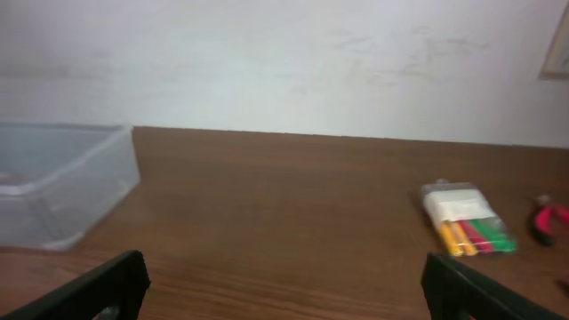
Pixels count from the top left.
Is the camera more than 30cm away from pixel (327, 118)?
Yes
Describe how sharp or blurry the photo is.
Somewhat blurry, with soft detail
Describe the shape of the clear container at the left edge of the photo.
Box-like with sloping sides
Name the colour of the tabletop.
Dark brown
